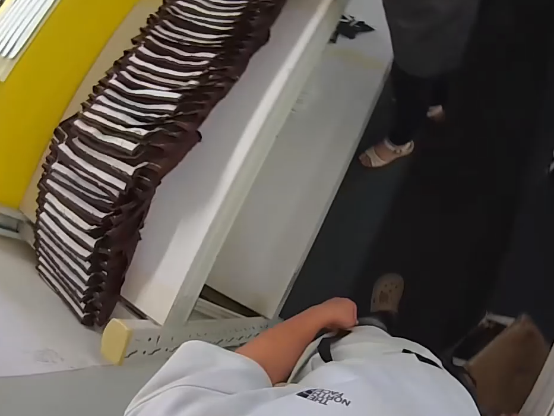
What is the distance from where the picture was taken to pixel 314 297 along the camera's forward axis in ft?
4.300

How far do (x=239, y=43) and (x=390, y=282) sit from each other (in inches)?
38.59

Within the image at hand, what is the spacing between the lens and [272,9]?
27.02 inches

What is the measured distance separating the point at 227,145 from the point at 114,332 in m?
0.397

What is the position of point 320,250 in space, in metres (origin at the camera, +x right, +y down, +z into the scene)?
(0.158, 0.154, 1.328)

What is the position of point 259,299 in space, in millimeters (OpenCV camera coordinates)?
(-61, 316, 1237)

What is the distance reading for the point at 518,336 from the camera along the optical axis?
0.766m

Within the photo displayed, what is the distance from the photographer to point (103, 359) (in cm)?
53.5

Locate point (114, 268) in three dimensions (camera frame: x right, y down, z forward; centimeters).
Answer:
(-30.2, 11.2, 62.7)

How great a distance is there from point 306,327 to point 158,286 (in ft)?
0.931

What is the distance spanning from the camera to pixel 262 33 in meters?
0.677

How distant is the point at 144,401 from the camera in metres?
0.250

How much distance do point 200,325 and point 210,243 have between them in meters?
0.218

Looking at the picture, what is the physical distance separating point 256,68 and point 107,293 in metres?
0.531

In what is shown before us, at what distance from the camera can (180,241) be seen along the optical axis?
661mm

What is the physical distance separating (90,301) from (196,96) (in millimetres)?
449

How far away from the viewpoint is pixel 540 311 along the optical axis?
1.364m

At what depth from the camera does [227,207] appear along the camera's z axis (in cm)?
68.4
